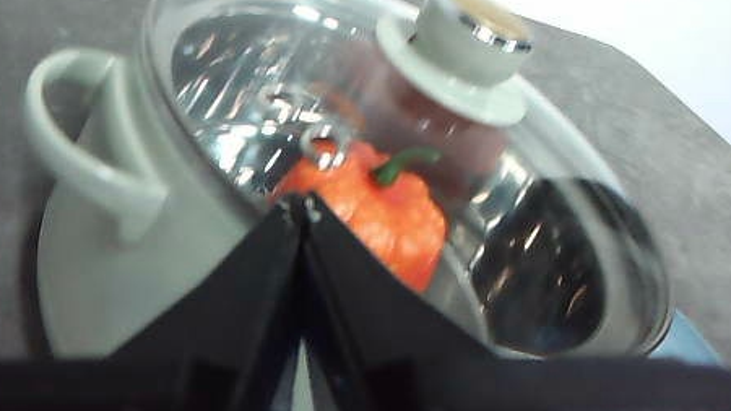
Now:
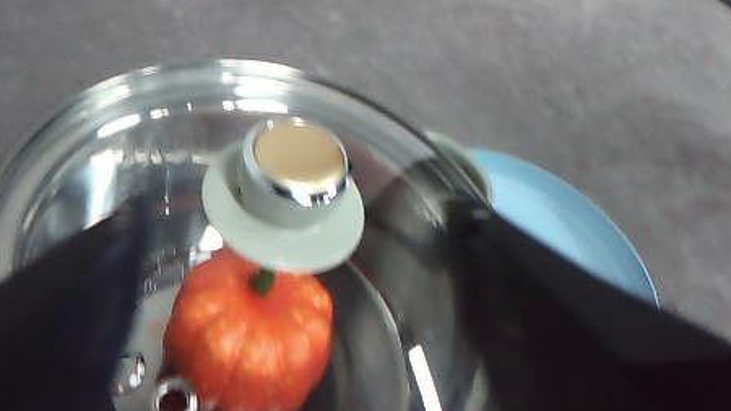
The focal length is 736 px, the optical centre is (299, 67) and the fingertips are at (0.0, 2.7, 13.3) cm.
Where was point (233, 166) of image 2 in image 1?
[408, 23]
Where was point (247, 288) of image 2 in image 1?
[367, 177]
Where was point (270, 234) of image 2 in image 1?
[438, 77]
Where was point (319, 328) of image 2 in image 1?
[430, 239]
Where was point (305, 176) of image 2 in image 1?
[490, 20]
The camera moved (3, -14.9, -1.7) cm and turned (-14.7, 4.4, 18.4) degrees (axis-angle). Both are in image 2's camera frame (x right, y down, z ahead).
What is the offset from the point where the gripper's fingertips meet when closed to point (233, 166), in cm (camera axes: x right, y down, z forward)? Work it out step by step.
Match in image 1: (408, 23)
Lens distortion: small
Corrected for the turn = (408, 23) rotated by (14.7, -4.4, -18.4) degrees = (304, -195)
Parallax in y = -195 - 166 = -361 px
Pixels from centre = -195 - 67 = -262 px
Depth = (focal length * move down - pixels from centre * move ahead) / parallax = (736 * (-14.9) - (-262) * (-1.7)) / (-361) = (-10966.4 - 445.4) / (-361) = -11411.8 / (-361) = 31.6 cm
Right of the camera = (x - centre x) * depth / focal length = (233 - 299) * 31.6 / 736 = -2.8 cm
Down from the camera = (y - centre y) * depth / focal length = (166 - 67) * 31.6 / 736 = 4.3 cm
From the fingertips = (right, down, depth) - fingertips = (-2.8, 4.3, 31.6) - (0.0, 2.7, 13.3) = (-2.8, 1.6, 18.3) cm
Would closing now pinch that exact spot? no
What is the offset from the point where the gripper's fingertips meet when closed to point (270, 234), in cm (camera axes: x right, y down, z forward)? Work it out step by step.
Match in image 1: (438, 77)
Lens distortion: small
Corrected for the turn = (438, 77) rotated by (14.7, -4.4, -18.4) degrees = (350, -148)
Parallax in y = -148 - 234 = -382 px
Pixels from centre = -148 - 67 = -215 px
Depth = (focal length * move down - pixels from centre * move ahead) / parallax = (736 * (-14.9) - (-215) * (-1.7)) / (-382) = (-10966.4 - 365.5) / (-382) = -11331.9 / (-382) = 29.7 cm
Right of the camera = (x - centre x) * depth / focal length = (270 - 299) * 29.7 / 736 = -1.2 cm
Down from the camera = (y - centre y) * depth / focal length = (234 - 67) * 29.7 / 736 = 6.7 cm
From the fingertips = (right, down, depth) - fingertips = (-1.2, 6.7, 29.7) - (0.0, 2.7, 13.3) = (-1.2, 4.0, 16.4) cm
Would closing now pinch that exact spot? no
